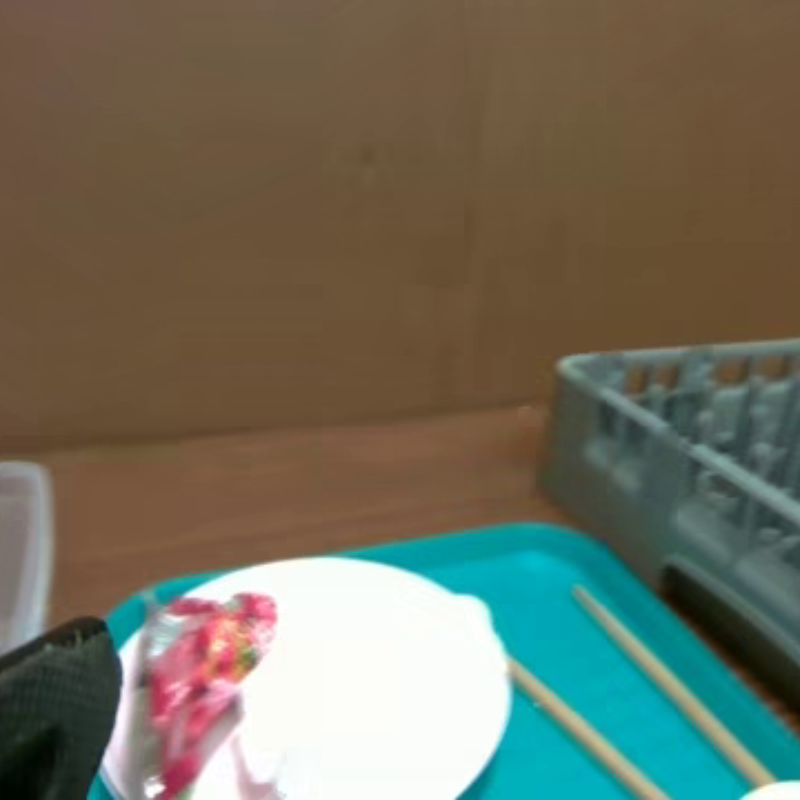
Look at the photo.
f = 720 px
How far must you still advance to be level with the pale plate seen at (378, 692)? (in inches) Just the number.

7.3

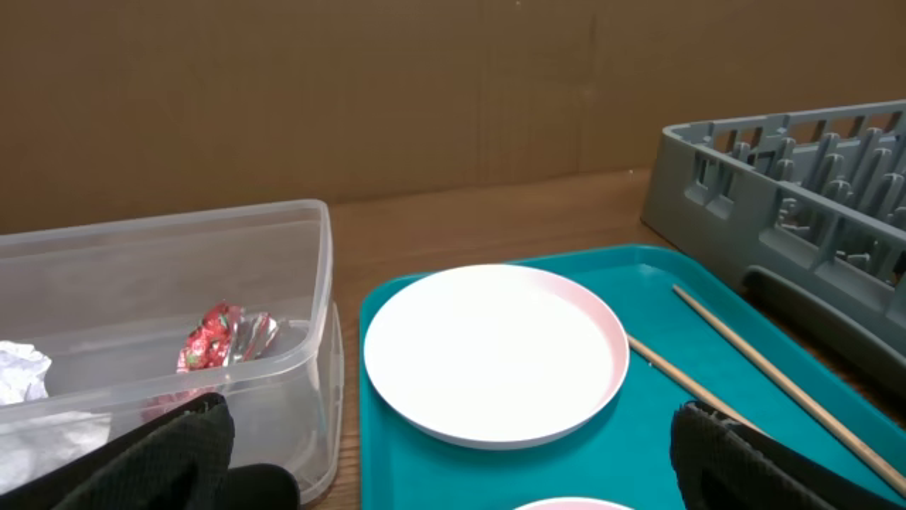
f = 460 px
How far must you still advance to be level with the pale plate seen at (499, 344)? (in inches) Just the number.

8.3

